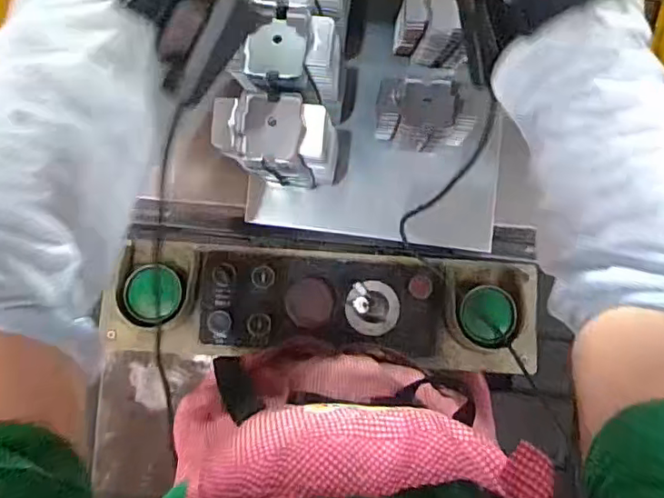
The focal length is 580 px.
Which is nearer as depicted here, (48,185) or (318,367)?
(48,185)

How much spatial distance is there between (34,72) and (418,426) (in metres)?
0.27

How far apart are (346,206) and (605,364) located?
14.65 inches

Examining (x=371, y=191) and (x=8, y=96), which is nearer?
(x=8, y=96)

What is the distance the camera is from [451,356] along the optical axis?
74.4cm

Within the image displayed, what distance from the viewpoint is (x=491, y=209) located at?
0.62m

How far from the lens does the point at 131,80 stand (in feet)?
0.98

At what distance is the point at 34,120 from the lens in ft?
0.92

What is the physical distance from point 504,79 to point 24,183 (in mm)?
276

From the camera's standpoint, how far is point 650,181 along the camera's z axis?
308 millimetres

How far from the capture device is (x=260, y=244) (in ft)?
2.44

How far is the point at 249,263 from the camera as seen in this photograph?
738 millimetres

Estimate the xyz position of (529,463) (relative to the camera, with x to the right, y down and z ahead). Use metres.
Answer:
(0.098, 0.106, 0.285)

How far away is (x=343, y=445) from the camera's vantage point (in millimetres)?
316

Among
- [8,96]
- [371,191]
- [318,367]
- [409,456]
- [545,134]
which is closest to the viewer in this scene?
[8,96]

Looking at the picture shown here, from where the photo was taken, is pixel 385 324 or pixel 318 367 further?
pixel 385 324

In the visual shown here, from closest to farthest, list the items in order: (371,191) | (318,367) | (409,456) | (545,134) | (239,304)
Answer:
(409,456)
(545,134)
(318,367)
(371,191)
(239,304)

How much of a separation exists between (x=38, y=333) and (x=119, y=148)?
105 mm

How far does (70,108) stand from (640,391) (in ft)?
1.03

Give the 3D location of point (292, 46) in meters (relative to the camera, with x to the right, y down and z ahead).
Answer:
(-0.032, -0.160, 0.456)

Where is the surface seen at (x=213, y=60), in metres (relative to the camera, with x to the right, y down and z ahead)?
(-0.067, -0.106, 0.323)

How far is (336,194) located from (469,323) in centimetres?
23.8

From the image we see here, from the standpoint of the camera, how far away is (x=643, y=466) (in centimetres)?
26.4
